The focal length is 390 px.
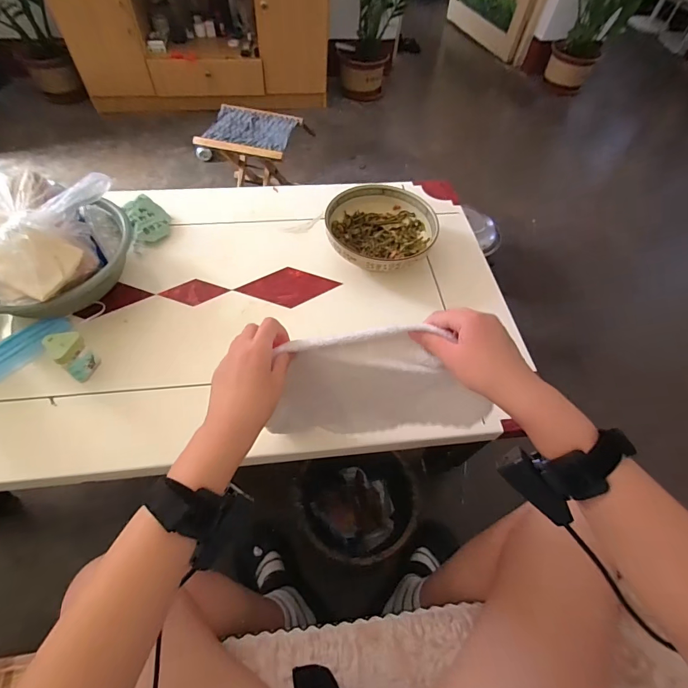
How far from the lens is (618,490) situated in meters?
0.312

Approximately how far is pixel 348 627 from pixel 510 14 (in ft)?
9.393

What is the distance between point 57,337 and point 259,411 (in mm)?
412

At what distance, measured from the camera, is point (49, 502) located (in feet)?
2.974

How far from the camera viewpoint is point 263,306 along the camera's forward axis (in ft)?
2.339

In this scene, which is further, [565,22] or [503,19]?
[503,19]

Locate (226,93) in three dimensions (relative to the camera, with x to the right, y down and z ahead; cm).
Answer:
(-54.2, -115.5, 173.2)

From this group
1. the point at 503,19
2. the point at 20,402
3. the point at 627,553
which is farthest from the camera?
the point at 503,19

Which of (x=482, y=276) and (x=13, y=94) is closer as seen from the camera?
(x=482, y=276)

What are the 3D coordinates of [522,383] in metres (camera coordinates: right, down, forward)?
(0.159, 0.035, 0.350)

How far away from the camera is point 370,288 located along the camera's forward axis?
0.760 metres

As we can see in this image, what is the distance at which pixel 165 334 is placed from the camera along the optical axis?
67.2 cm

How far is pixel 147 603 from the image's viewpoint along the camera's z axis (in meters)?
0.300

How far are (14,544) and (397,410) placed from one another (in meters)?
0.963

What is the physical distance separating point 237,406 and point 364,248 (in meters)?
0.516

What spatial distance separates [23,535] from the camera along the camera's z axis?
87.1 cm

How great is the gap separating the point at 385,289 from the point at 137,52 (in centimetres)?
165.3

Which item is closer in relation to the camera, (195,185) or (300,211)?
(300,211)

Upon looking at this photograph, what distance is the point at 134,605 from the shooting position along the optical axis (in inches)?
11.56

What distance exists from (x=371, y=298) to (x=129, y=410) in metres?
0.466

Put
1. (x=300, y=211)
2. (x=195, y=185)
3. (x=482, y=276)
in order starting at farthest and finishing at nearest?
(x=195, y=185) → (x=300, y=211) → (x=482, y=276)

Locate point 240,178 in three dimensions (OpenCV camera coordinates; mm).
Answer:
(-379, -604, 1383)

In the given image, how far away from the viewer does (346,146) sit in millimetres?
2018
